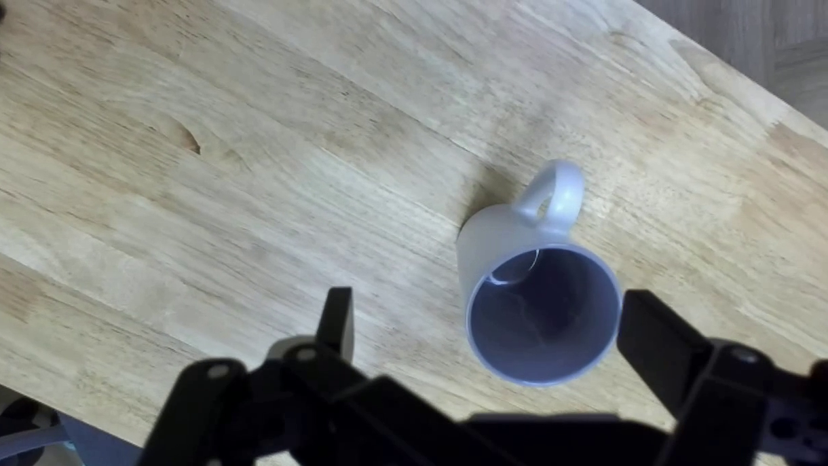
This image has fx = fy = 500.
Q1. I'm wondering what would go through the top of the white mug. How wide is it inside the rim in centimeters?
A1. 7.8

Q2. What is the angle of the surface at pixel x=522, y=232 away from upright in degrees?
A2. 4

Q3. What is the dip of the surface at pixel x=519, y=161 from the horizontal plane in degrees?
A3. 0

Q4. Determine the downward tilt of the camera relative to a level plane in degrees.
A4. 73

